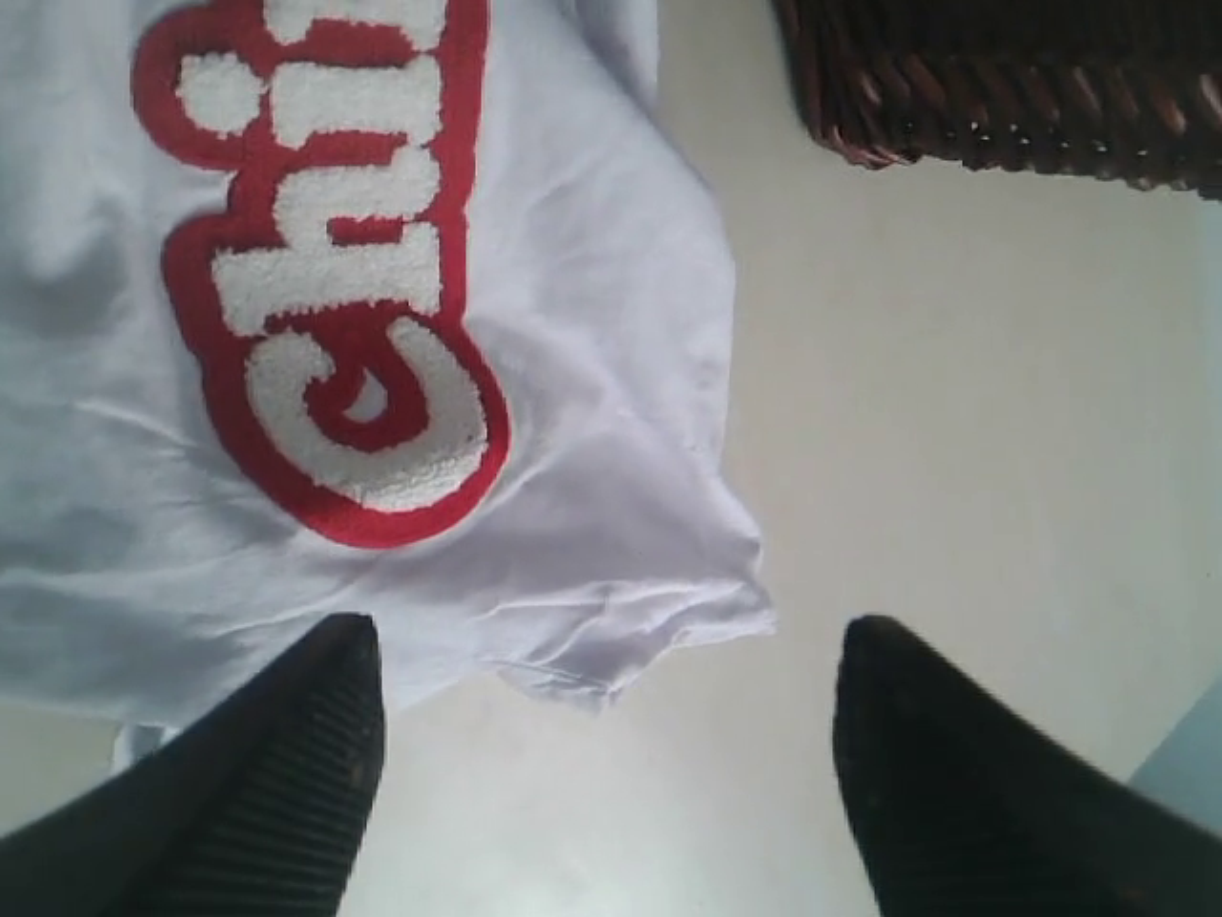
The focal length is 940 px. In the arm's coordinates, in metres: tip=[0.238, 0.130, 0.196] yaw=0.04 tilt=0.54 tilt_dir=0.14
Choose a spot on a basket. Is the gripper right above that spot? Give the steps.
Basket: at (1051, 86)
Spot straight below the gripper: (287, 374)
Error right in the image ~ 0.219 m
Error up in the image ~ 0.082 m
Image right, in the arm's axes = (cos(yaw), sin(yaw)) = (cos(0.04), sin(0.04)) = (0.999, 0.040)
Image up, in the arm's axes = (-sin(yaw), cos(yaw)) = (-0.040, 0.999)
Move = error right * image right + error up * image up = 0.219 * (0.999, 0.040) + 0.082 * (-0.040, 0.999) = (0.216, 0.091) m
Goal = tip + move = (0.238, 0.130) + (0.216, 0.091) = (0.454, 0.221) m
Length of the move = sqrt(0.216**2 + 0.091**2) = 0.234 m
Lined up (within 0.02 m)? 0.234 >= 0.02, so no
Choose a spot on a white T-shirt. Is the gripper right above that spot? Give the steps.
White T-shirt: at (367, 276)
Spot straight below the gripper: (287, 374)
Error right in the image ~ 0.028 m
Error up in the image ~ 0.024 m
Image right, in the arm's axes = (cos(yaw), sin(yaw)) = (cos(0.04), sin(0.04)) = (0.999, 0.040)
Image up, in the arm's axes = (-sin(yaw), cos(yaw)) = (-0.040, 0.999)
Move = error right * image right + error up * image up = 0.028 * (0.999, 0.040) + 0.024 * (-0.040, 0.999) = (0.027, 0.025) m
Goal = tip + move = (0.238, 0.130) + (0.027, 0.025) = (0.265, 0.155) m
Length of the move = sqrt(0.027**2 + 0.025**2) = 0.037 m
Lined up (within 0.02 m)? 0.037 >= 0.02, so no
